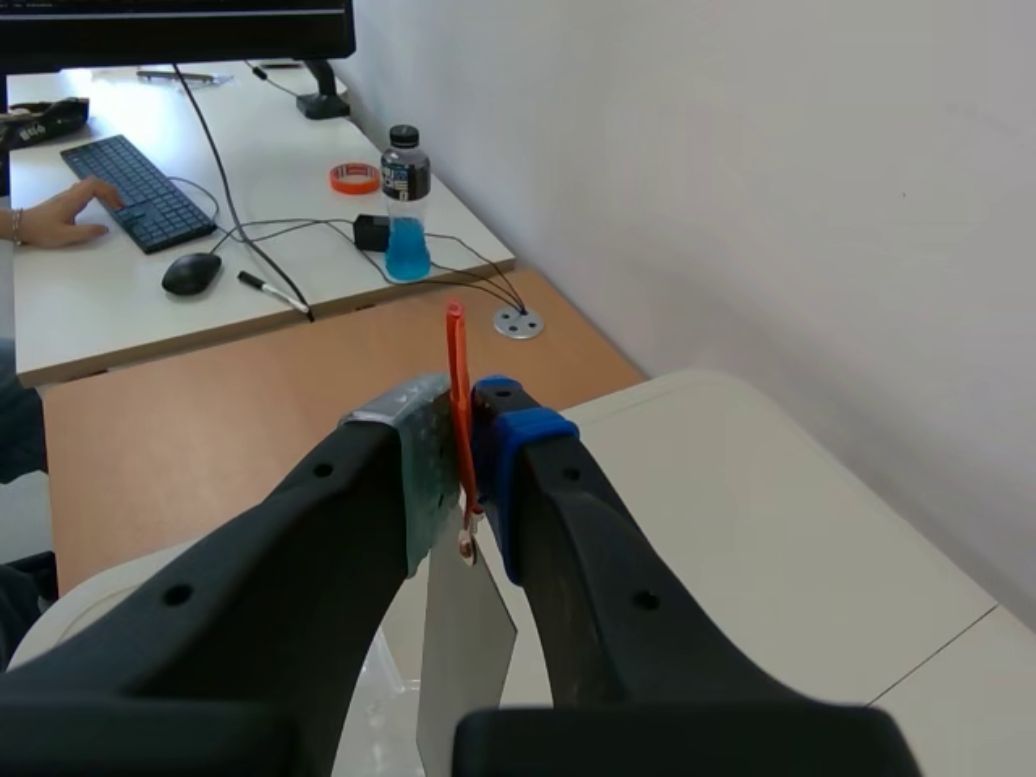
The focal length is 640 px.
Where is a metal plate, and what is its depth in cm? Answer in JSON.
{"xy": [515, 324], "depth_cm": 92.9}
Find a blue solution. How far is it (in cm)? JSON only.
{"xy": [408, 259], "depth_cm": 96.4}
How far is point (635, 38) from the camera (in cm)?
71.1
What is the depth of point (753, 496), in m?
0.46
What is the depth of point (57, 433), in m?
0.71
